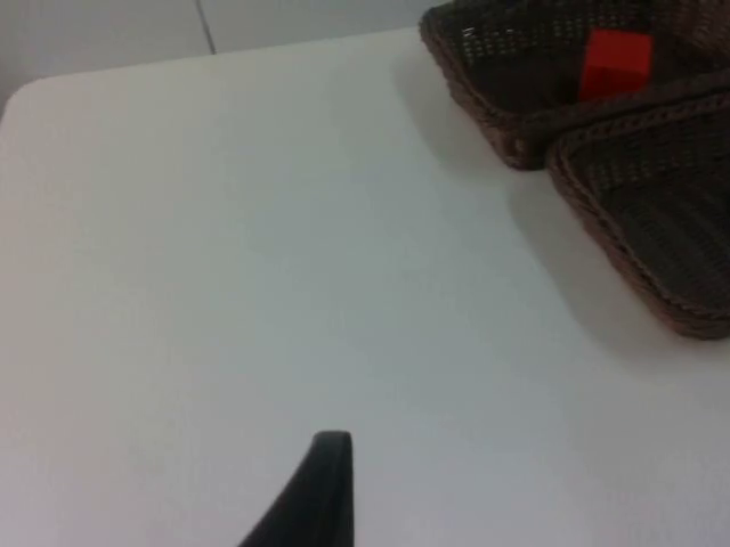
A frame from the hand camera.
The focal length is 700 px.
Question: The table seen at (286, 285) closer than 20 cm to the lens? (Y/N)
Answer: N

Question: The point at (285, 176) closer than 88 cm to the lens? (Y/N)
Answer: Y

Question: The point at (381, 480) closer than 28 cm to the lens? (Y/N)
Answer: N

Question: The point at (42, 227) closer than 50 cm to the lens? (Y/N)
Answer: N

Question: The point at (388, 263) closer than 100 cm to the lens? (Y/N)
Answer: Y

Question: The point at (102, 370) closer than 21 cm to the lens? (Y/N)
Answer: N

